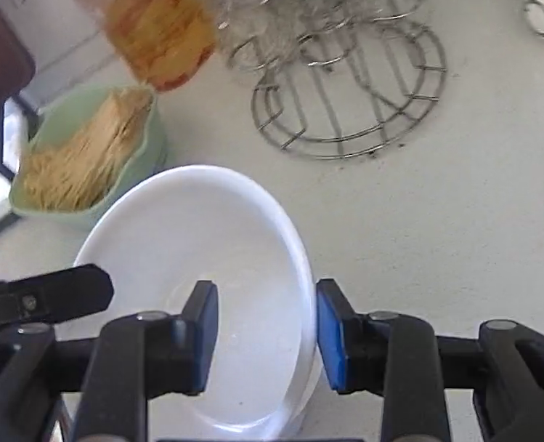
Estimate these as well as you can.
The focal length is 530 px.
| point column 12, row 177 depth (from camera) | 477 millimetres |
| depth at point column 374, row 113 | 414 millimetres |
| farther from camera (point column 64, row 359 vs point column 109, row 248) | point column 109, row 248 |
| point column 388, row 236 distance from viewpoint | 359 millimetres |
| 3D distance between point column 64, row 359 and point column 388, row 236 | 294 millimetres |
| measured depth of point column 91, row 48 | 583 millimetres |
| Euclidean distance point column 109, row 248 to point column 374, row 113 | 281 millimetres |
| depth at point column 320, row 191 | 400 millimetres |
